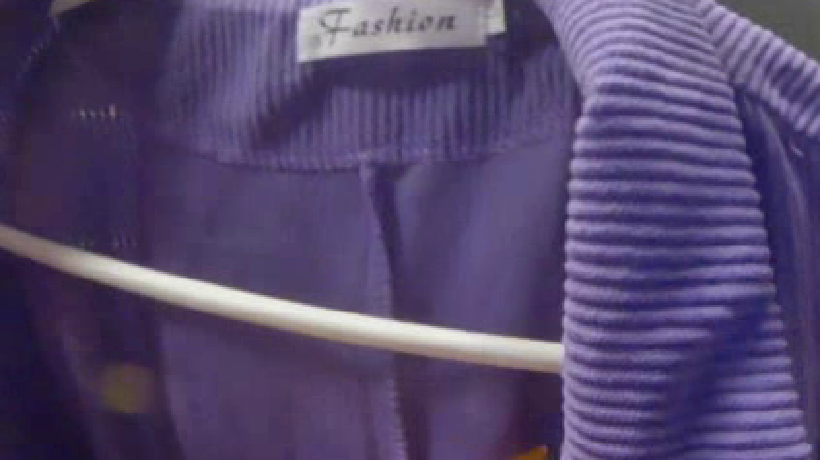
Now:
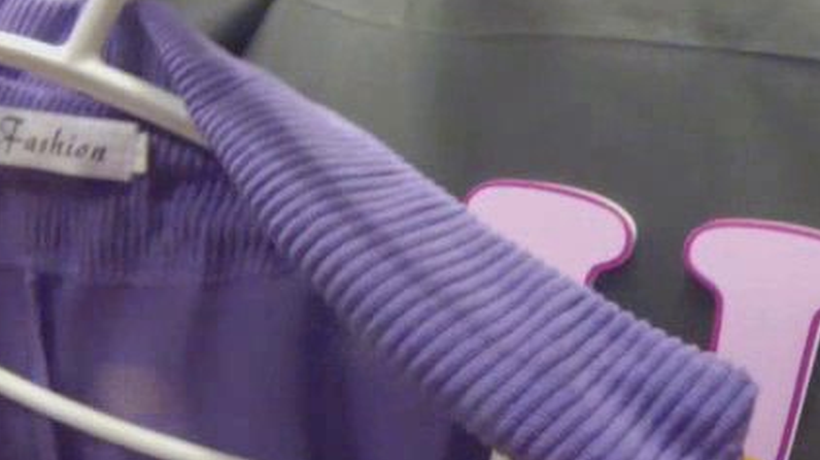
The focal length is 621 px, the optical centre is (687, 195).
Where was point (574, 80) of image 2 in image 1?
out of view
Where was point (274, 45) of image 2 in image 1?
hidden
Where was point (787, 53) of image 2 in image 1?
out of view
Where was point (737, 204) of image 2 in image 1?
out of view
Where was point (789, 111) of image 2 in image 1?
out of view
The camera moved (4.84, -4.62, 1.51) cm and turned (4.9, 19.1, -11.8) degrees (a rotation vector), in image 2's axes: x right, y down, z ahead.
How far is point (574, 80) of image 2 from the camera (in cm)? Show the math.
In image 1: out of view, so can't triangulate
Depth ≈ 46.8 cm
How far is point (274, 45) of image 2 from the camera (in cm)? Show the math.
In image 1: hidden, so can't triangulate
Depth ≈ 51.0 cm
